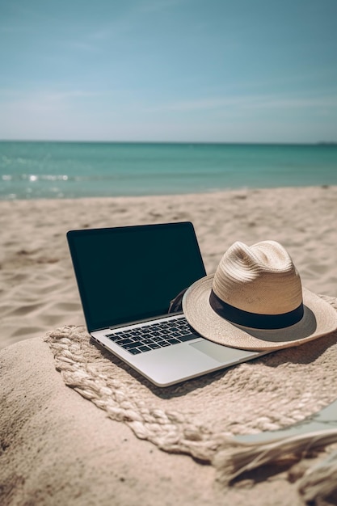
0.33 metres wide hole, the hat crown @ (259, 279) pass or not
Yes
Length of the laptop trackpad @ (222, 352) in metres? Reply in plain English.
A ruler laid along the laptop trackpad @ (222, 352) would read about 0.13 metres.
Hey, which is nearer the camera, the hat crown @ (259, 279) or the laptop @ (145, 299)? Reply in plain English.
Comparing how far the hat crown @ (259, 279) and the laptop @ (145, 299) are from the camera, the nearer is the hat crown.
